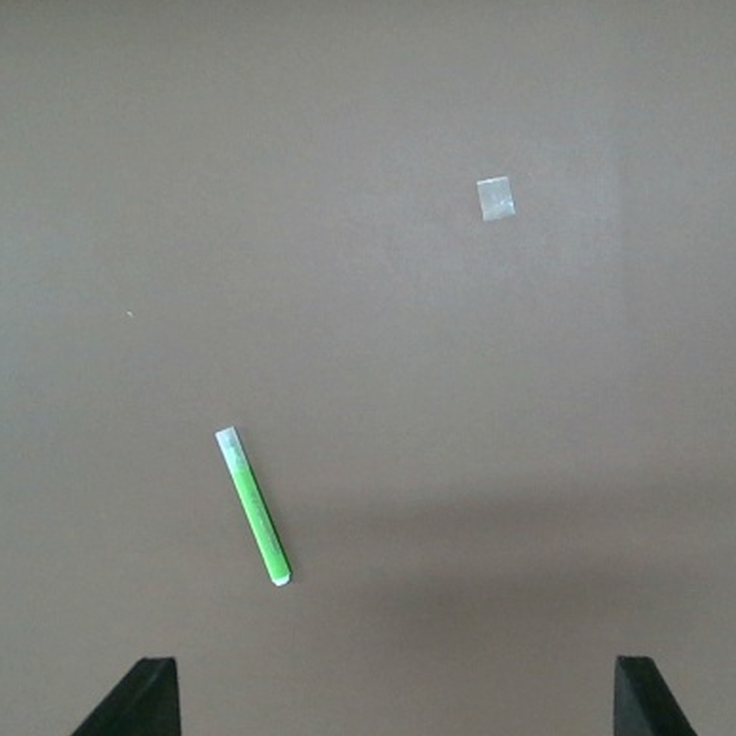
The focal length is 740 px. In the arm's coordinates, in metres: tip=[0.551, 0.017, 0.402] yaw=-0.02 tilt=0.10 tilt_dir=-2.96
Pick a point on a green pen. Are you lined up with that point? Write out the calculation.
Green pen: pixel (231, 444)
Going straight down, the gripper lands at: (484, 418)
Gap right in the picture ≈ -0.199 m
Gap up in the picture ≈ -0.018 m
Picture right, in the arm's axes = (cos(yaw), sin(yaw)) = (cos(-0.02), sin(-0.02)) = (1.000, -0.020)
Picture up, in the arm's axes = (-sin(yaw), cos(yaw)) = (0.020, 1.000)
Move = gap right * picture right + gap up * picture up = -0.199 * (1.000, -0.020) + (-0.018) * (0.020, 1.000) = (-0.199, -0.014) m
Target = tip + move = (0.551, 0.017) + (-0.199, -0.014) = (0.352, 0.003) m
Distance to move = sqrt((-0.199)^2 + (-0.014)^2) = 0.199 m
Lined up (within 0.02 m)? 0.199 >= 0.02, so no
